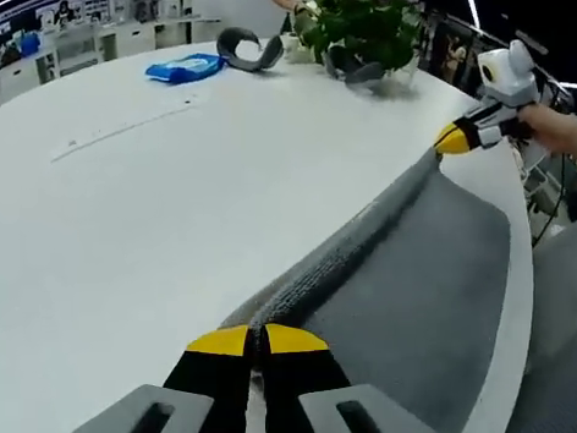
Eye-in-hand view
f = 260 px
From the camera's point of view, is the towel @ 373,240 or point 263,27 farther away? Use a full sentence.
Answer:
Between point 263,27 and the towel @ 373,240, the greater distance from the camera belongs to point 263,27.
Give the 3D distance separating the towel @ 373,240 and point 198,217. Answer in millimeters. Use a full sentence.
Answer:
Measured point to point, the towel @ 373,240 and point 198,217 are 149mm apart.
Which one is farther, camera-wise: point 106,14 or point 125,43? Use a full sentence.
Answer:
Of the two, point 106,14 and point 125,43, the farther is point 106,14.
From the camera's point of view, is point 198,217 more than 500mm away? Return a boolean.
Answer:
False
How far does point 451,314 lie from the point of view of this shot, in millimeters? Use a full sentence.
Answer:
The distance between the lens and point 451,314 is 171mm.
Please compute the straight-line distance between point 125,43 and point 451,314. Answer in millimeters. Use a full sentence.
Answer:
Point 125,43 and point 451,314 are 2773mm apart.
the depth at point 144,202, in millimeters? Use a full sentence.
Answer:
Looking through the camera, point 144,202 is about 213mm away.
